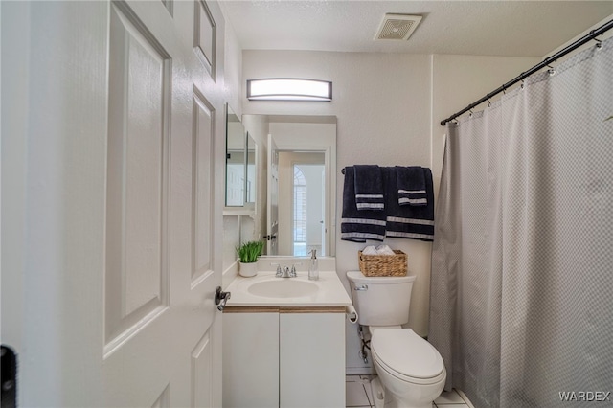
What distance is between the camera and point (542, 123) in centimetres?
112

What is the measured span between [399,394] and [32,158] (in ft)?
5.01

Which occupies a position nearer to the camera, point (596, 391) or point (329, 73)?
point (596, 391)

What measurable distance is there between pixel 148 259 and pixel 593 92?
62.1 inches

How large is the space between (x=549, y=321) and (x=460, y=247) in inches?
23.3

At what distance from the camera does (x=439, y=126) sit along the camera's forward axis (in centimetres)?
179

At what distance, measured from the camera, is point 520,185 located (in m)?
1.18

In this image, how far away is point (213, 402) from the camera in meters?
0.82

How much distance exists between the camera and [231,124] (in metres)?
1.46

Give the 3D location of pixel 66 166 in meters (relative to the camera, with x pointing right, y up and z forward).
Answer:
(-0.29, 0.05, 0.30)

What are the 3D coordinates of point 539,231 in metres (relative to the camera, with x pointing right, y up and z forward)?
(1.07, -0.13, 1.13)

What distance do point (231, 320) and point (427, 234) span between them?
1.37 metres

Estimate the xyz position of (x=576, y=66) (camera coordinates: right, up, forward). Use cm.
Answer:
(108, 55, 98)

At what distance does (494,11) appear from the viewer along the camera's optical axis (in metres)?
1.39

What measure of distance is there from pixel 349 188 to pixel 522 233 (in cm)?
95

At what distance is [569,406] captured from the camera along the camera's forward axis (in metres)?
1.00

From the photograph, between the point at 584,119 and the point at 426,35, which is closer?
the point at 584,119

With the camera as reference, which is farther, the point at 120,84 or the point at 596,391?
the point at 596,391

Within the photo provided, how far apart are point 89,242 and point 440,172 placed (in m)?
1.94

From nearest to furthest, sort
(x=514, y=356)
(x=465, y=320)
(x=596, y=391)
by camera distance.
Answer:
1. (x=596, y=391)
2. (x=514, y=356)
3. (x=465, y=320)

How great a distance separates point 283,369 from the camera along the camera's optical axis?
1220 millimetres

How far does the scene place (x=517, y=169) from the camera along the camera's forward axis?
119cm

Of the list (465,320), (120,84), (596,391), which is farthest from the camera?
(465,320)
